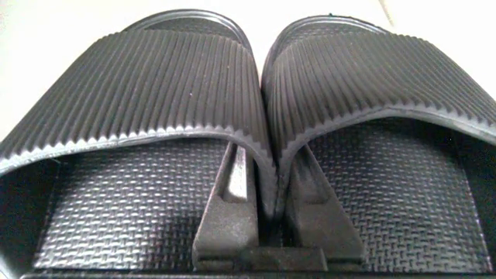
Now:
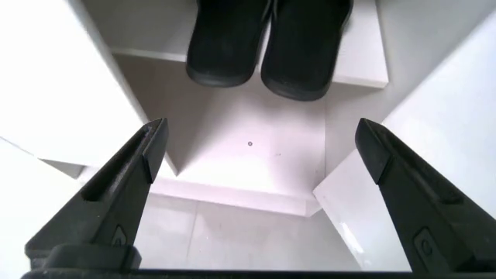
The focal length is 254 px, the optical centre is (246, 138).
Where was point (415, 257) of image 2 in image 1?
on the gripper
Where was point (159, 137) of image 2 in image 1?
on the gripper
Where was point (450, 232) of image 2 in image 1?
on the gripper
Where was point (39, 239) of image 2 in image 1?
on the gripper
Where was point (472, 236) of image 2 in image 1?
on the gripper
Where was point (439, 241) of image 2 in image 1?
on the gripper
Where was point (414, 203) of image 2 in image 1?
on the gripper
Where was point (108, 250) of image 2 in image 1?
on the gripper
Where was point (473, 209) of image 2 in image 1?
on the gripper
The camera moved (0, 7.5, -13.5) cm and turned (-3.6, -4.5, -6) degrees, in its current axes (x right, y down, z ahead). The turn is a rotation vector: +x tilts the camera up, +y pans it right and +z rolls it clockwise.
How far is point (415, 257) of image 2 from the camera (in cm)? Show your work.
In image 1: it moves with the camera, so can't triangulate
Estimated depth ≈ 8.4 cm
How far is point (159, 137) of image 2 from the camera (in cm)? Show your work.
In image 1: it moves with the camera, so can't triangulate
Estimated depth ≈ 11.6 cm
